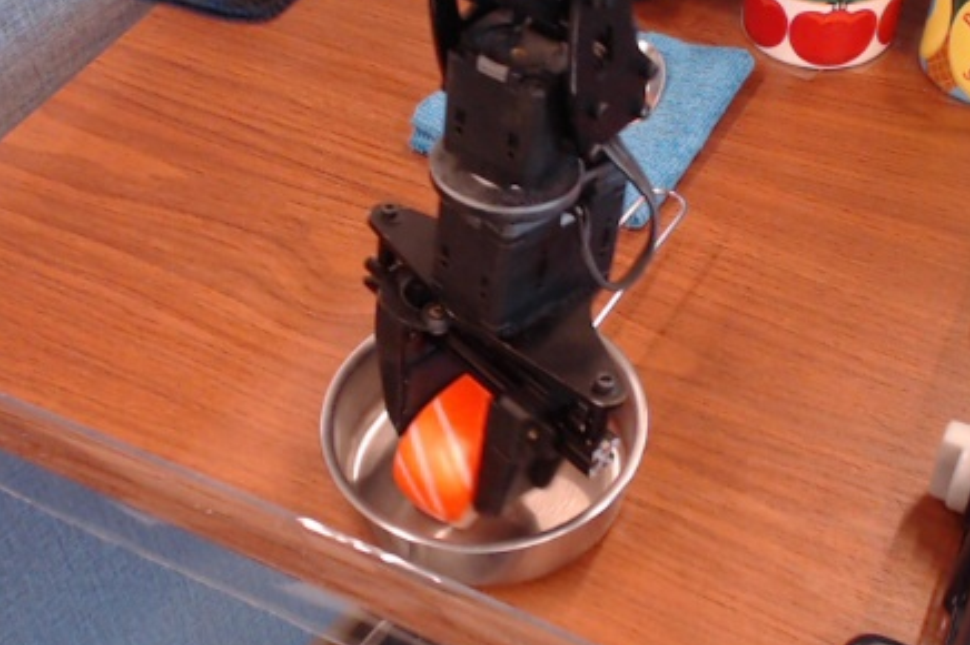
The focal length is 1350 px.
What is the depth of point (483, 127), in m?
0.332
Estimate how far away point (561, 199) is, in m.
0.339
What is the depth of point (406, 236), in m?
0.392
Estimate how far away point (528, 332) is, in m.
0.367
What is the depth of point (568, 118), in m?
0.331
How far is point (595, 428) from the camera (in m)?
0.361
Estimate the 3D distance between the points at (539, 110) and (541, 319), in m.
0.073
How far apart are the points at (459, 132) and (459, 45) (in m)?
0.023
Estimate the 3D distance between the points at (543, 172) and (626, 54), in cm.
3.5
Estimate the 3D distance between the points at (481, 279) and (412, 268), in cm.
3.5
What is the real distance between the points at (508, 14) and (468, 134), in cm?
3.2
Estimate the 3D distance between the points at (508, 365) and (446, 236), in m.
0.044
